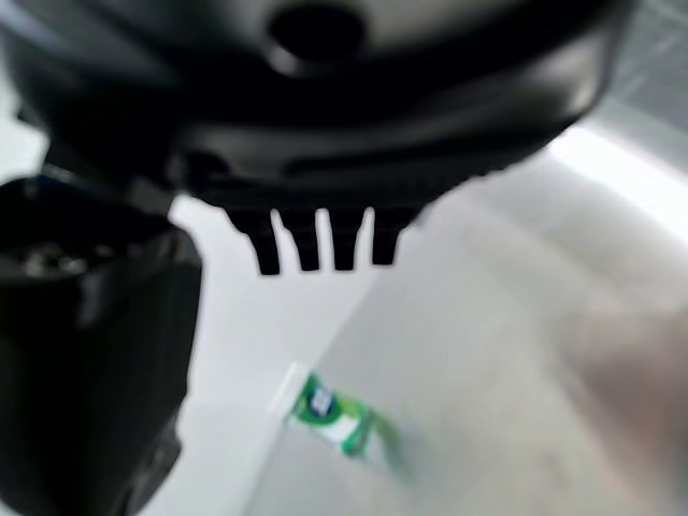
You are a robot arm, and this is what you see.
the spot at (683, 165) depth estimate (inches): 5
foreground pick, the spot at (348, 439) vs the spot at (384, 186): spot at (384, 186)
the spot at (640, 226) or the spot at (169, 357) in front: spot at (169, 357)
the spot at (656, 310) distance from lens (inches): 4
